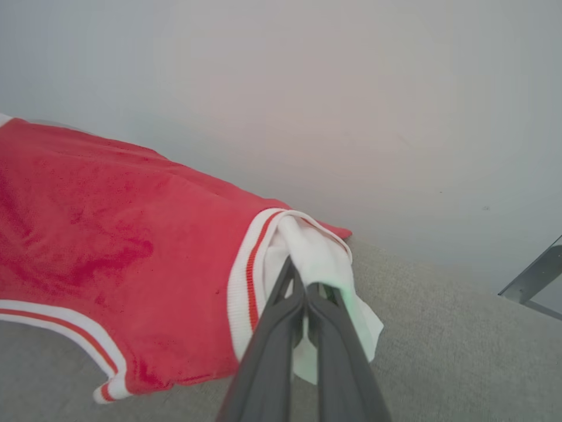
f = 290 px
Input: Which is farther away in this picture, the surface at (421, 176) or the surface at (540, 143)?
Output: The surface at (421, 176)
Input: Estimate how far from the lens the surface at (432, 206) is. Roughly is fine.
Output: 43 centimeters
Input: Now determine: the surface at (442, 164) or the surface at (417, 58), which is farther from the camera?
Output: The surface at (442, 164)
Input: How far do you reckon the surface at (540, 143) is from the surface at (442, 164)? Roughly is fine.
Output: 11 centimeters
Input: depth of the surface at (444, 395)
Roughly is fine.
Output: 19 centimeters
Input: Tell me the distance from the camera to the surface at (321, 166). Roughly is fine.
Output: 47 centimeters
